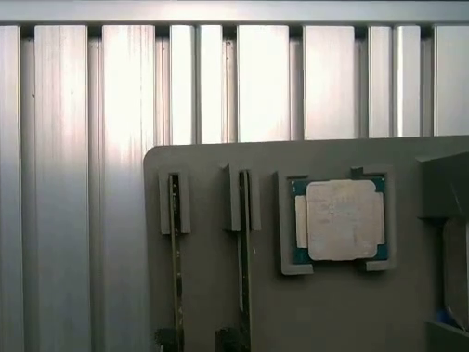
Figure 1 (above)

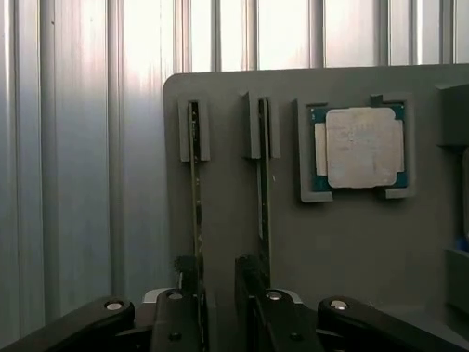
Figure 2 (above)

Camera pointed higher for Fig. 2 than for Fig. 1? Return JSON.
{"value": "no"}
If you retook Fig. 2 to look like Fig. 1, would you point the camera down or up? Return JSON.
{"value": "up"}
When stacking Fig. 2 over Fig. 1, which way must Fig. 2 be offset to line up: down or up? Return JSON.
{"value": "down"}
